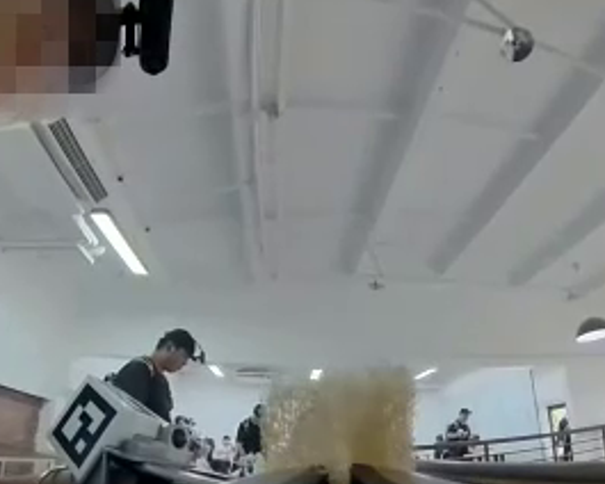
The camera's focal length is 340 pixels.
Pixel (x=103, y=366) or pixel (x=485, y=53), farther from camera?
A: pixel (x=485, y=53)
B: pixel (x=103, y=366)

B: pixel (x=103, y=366)

Find the distance between pixel (x=455, y=119) and the camera.
A: 11.05 meters
B: 5.80 meters
C: 3.04 meters
D: 21.05 meters

C: 3.04 meters

How far into the scene is pixel (x=325, y=240), counting from the camera?
A: 9.09 meters
B: 2.37 meters
C: 4.64 meters
D: 1.21 meters

C: 4.64 meters

